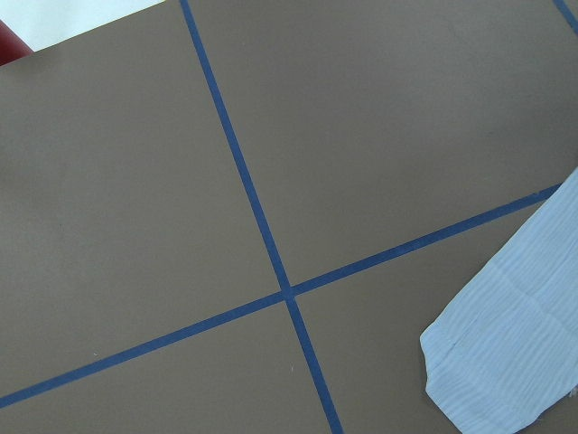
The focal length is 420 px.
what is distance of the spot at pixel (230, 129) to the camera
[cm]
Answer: 47.4
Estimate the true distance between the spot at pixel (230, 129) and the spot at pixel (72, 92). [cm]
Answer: 20.8
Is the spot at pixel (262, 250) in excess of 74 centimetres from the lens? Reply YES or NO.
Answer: NO
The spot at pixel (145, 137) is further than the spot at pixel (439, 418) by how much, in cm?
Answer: 10.9
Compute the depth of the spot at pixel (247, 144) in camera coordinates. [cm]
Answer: 46.7
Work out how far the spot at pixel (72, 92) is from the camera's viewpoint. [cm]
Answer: 51.1
